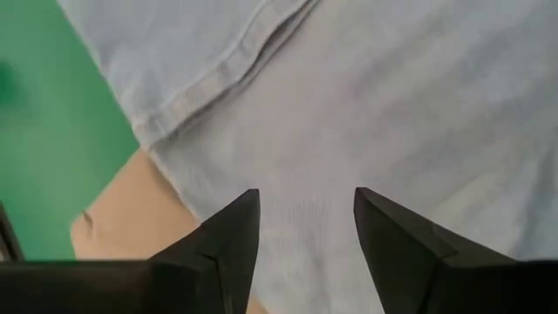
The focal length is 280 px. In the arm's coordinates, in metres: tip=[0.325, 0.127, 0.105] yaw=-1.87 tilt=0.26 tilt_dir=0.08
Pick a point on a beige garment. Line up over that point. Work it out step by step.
Beige garment: pixel (136, 219)
Where the gripper would land: (307, 173)
Gap right in the image ≈ -0.119 m
Gap up in the image ≈ -0.036 m
Image right, in the arm's axes = (cos(yaw), sin(yaw)) = (cos(-1.87), sin(-1.87)) = (-0.295, -0.956)
Image up, in the arm's axes = (-sin(yaw), cos(yaw)) = (0.956, -0.295)
Move = gap right × image right + gap up × image up = -0.119 × (-0.295, -0.956) + (-0.036) × (0.956, -0.295) = (0.001, 0.124) m
New position = tip + move = (0.325, 0.127) + (0.001, 0.124) = (0.326, 0.251) m
Distance to move = √(0.001² + 0.124²) = 0.124 m
Lined up already (within 0.02 m)? 0.124 ≥ 0.02, so no
